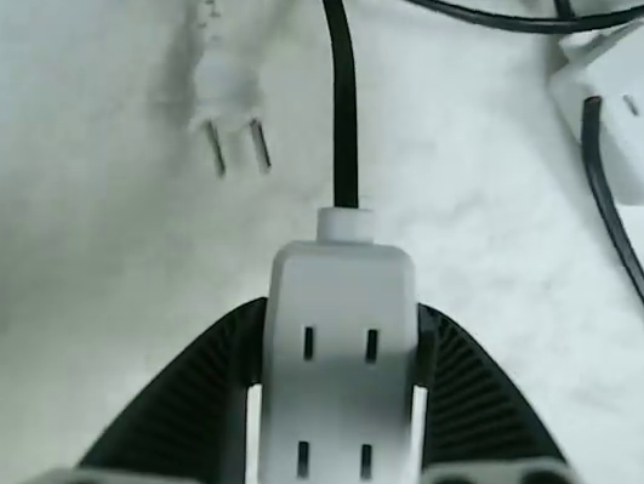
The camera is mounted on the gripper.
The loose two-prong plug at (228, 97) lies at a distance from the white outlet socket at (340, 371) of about 84 mm.
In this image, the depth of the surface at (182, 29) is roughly 167 mm.
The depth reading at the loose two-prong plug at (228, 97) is 154 mm.
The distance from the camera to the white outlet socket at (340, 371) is 112 mm.
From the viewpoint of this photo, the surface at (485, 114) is 173 mm away.
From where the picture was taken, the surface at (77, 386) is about 171 mm away.
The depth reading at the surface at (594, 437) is 192 mm.
